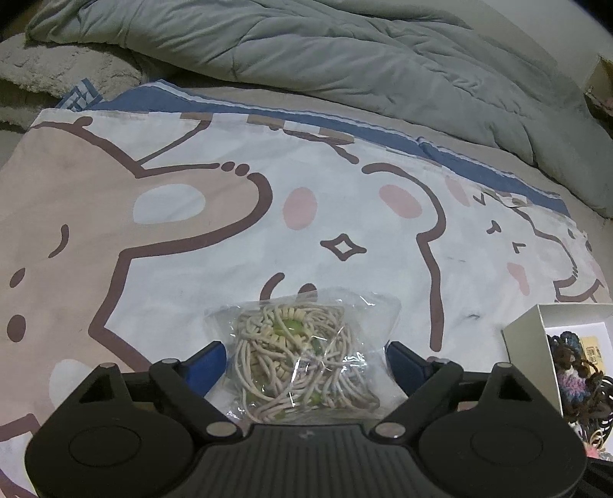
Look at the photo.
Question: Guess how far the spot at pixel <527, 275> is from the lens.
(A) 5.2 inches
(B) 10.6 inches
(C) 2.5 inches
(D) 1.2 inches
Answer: B

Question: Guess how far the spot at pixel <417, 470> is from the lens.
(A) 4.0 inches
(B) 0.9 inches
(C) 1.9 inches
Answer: C

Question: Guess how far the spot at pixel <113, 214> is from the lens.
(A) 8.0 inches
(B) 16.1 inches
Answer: A

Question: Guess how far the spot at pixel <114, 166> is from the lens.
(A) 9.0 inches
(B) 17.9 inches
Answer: A

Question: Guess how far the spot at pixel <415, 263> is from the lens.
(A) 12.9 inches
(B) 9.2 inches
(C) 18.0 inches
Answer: B

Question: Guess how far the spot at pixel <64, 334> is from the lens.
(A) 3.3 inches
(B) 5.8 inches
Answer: B

